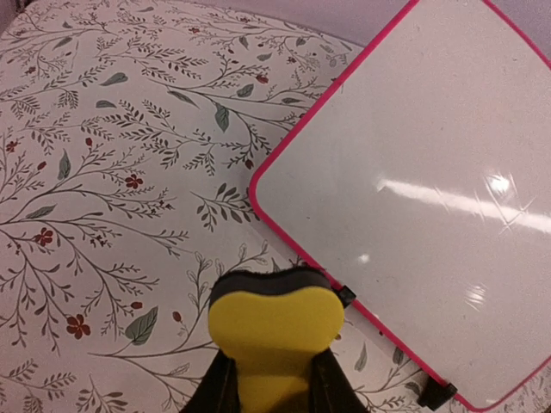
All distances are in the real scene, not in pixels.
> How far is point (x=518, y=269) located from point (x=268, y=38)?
0.423 m
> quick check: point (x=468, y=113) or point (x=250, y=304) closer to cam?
point (x=250, y=304)
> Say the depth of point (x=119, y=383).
0.160 m
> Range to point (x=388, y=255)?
0.212 m
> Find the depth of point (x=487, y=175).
0.187 m
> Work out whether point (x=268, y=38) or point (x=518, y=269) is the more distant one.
point (x=268, y=38)
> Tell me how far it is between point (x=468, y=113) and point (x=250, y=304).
0.216 m
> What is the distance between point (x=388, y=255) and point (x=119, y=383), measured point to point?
0.222 m
